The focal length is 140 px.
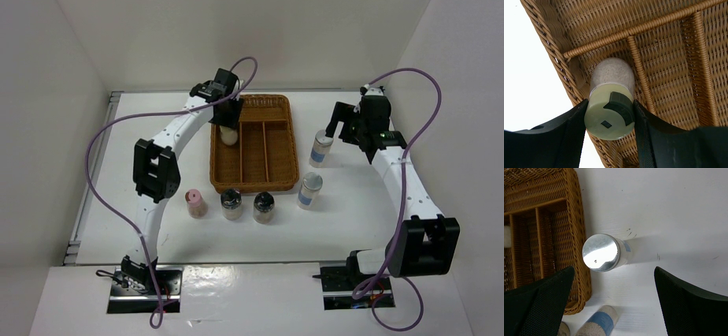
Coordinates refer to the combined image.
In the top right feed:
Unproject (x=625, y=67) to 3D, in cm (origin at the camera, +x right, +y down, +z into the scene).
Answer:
(1.1, -2.1, 16.4)

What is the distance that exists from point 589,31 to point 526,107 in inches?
7.59

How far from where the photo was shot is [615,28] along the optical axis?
0.700 ft

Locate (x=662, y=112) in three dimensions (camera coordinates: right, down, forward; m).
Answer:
(0.087, 0.051, 0.260)

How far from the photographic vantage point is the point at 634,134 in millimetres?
277

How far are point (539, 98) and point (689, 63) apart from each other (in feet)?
0.906

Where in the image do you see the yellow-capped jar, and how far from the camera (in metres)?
(611, 75), 0.145 metres

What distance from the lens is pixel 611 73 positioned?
0.485ft

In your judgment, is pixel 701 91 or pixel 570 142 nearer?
pixel 570 142

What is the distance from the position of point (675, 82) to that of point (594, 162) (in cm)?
24.6

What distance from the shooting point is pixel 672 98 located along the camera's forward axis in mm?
247

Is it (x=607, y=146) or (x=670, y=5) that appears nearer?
(x=670, y=5)

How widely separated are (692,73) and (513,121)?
0.354 metres

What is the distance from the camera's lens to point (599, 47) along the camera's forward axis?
0.566 ft

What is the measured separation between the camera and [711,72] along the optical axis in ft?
0.758

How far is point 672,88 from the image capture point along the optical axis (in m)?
0.241

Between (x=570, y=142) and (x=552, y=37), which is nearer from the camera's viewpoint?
(x=570, y=142)

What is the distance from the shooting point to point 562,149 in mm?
73
